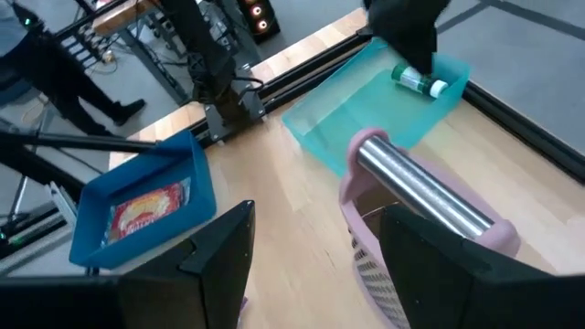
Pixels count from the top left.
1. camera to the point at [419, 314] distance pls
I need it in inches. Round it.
around 3 inches
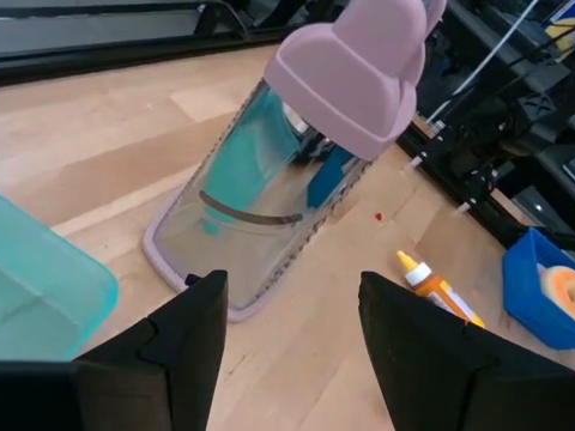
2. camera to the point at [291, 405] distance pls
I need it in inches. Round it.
around 12 inches
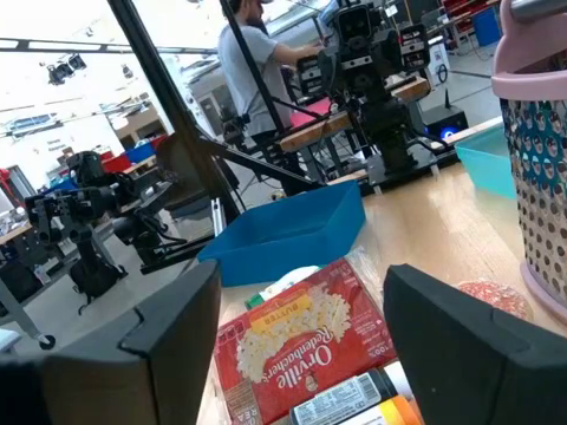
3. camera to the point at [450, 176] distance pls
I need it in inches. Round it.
around 26 inches
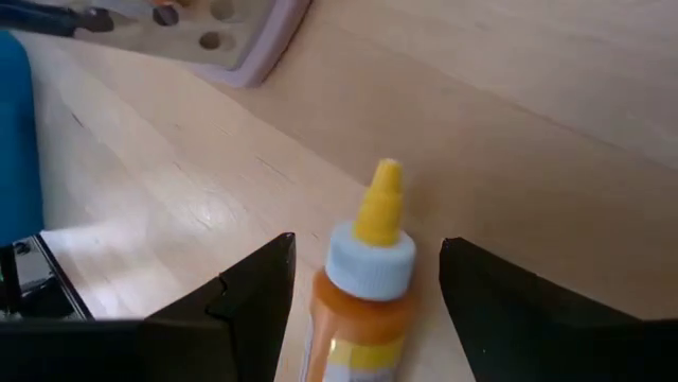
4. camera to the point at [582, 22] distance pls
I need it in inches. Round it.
around 3 inches
